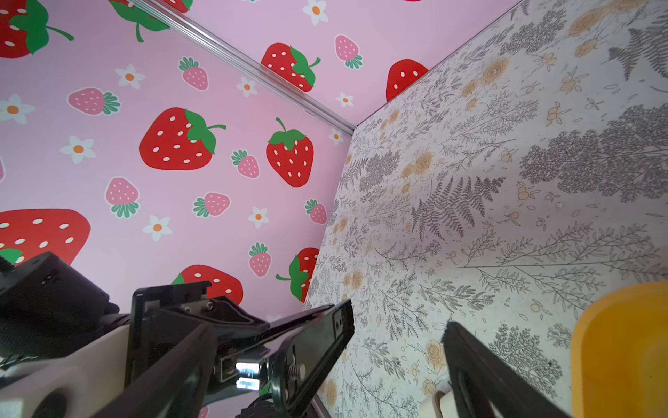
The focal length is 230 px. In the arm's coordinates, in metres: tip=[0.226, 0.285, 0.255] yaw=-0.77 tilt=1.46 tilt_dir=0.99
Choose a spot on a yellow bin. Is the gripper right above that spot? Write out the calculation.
Yellow bin: pixel (602, 350)
Going straight down, the gripper lands at: (602, 411)
Error right in the image ≈ 0.035 m
Error up in the image ≈ 0.019 m
Image right, in the arm's axes = (cos(yaw), sin(yaw)) = (cos(-0.77), sin(-0.77)) = (0.718, -0.696)
Image up, in the arm's axes = (-sin(yaw), cos(yaw)) = (0.696, 0.718)
Move = error right * image right + error up * image up = 0.035 * (0.718, -0.696) + 0.019 * (0.696, 0.718) = (0.038, -0.011) m
Goal = tip + move = (0.226, 0.285) + (0.038, -0.011) = (0.264, 0.274) m
Length of the move = sqrt(0.038^2 + (-0.011)^2) = 0.040 m
Lined up (within 0.02 m)? 0.040 >= 0.02, so no
